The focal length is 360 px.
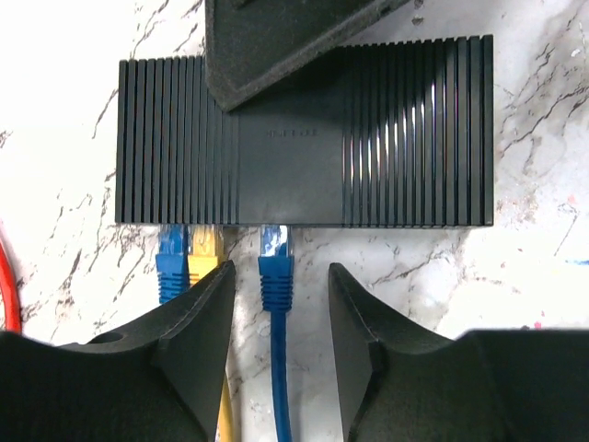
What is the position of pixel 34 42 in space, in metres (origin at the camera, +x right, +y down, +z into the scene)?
(-0.133, -0.093, 0.181)

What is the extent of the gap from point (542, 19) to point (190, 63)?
141mm

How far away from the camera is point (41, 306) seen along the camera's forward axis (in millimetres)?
176

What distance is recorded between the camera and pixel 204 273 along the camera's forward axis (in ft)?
0.475

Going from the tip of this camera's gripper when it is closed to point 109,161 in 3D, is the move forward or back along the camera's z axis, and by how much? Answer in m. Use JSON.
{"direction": "forward", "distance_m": 0.023}

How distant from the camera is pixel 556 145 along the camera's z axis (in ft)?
0.464

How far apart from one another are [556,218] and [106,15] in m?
0.223

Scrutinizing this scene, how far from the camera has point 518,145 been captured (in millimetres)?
144

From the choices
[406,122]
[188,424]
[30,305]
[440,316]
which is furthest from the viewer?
[30,305]

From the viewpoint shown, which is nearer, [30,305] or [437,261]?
[437,261]

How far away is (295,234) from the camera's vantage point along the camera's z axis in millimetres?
157

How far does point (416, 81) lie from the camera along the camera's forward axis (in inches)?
4.97

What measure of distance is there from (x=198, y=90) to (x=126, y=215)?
0.185ft

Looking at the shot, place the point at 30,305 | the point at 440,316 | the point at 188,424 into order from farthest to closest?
the point at 30,305 → the point at 440,316 → the point at 188,424

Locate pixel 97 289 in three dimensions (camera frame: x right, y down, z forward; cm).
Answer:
(-9.6, 3.1, 17.2)

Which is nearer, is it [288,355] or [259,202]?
[259,202]

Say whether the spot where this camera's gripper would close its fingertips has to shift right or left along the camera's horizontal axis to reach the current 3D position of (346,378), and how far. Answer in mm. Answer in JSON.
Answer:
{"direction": "right", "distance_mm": 20}

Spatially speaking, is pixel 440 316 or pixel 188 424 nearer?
pixel 188 424

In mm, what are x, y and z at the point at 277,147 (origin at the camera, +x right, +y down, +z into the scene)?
(-7, -28, 132)

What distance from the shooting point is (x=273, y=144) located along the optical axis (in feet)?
0.434

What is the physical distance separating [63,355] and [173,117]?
11.5 centimetres

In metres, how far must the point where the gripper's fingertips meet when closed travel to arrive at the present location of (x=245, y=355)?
0.043

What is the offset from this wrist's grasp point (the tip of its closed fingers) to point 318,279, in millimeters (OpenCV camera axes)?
(16, 4, 6)

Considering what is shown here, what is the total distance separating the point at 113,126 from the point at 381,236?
136mm

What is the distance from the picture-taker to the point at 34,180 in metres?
0.179

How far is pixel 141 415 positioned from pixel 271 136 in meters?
0.098

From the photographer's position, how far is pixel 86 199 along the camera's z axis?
0.174 metres
